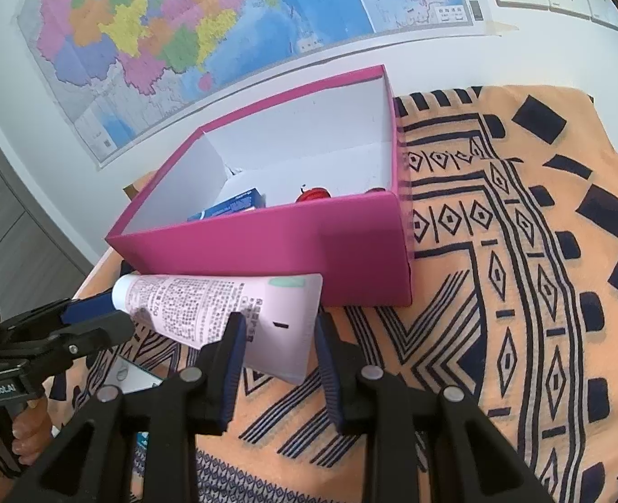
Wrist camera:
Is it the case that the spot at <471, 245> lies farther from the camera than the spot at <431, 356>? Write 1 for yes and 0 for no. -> 1
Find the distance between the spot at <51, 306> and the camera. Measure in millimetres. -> 149
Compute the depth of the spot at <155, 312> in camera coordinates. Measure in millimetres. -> 144
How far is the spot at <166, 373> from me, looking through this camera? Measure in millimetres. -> 225
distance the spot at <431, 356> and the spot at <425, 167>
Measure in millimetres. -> 213
